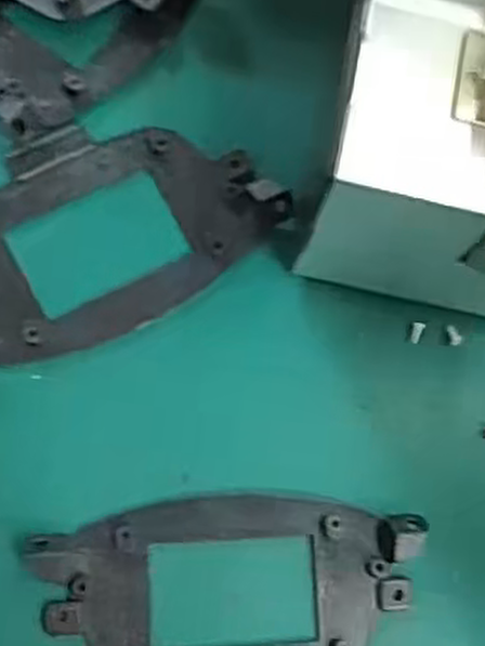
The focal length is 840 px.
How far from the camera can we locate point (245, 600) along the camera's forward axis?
10.57 inches

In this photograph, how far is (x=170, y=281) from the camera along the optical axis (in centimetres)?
29.2

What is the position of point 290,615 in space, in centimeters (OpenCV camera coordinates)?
(1.6, 9.6, 26.7)

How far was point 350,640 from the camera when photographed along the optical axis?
10.35 inches

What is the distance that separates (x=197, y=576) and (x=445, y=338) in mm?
119

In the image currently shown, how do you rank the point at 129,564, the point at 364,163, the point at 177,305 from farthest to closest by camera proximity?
1. the point at 177,305
2. the point at 129,564
3. the point at 364,163

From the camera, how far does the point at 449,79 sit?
23.1 centimetres

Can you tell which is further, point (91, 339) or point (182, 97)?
point (182, 97)

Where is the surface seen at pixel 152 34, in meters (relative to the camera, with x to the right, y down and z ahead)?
(-0.031, -0.101, 0.317)

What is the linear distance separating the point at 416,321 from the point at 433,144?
8.4 centimetres

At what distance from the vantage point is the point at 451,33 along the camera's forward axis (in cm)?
23.3

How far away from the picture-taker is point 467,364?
293 mm

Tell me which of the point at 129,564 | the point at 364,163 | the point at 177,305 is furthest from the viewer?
the point at 177,305

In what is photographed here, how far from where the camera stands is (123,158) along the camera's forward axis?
0.30 meters

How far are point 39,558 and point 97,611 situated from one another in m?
0.03

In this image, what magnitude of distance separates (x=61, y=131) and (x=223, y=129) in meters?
0.06

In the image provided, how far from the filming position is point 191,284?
0.29m

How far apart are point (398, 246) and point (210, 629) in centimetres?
14.5

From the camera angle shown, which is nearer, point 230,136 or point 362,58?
point 362,58

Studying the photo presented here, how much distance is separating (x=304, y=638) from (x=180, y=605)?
1.67 inches

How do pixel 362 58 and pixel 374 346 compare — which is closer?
pixel 362 58

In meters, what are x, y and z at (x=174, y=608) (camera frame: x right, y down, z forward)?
(-0.022, 0.093, 0.265)

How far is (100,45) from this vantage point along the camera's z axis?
31.3cm
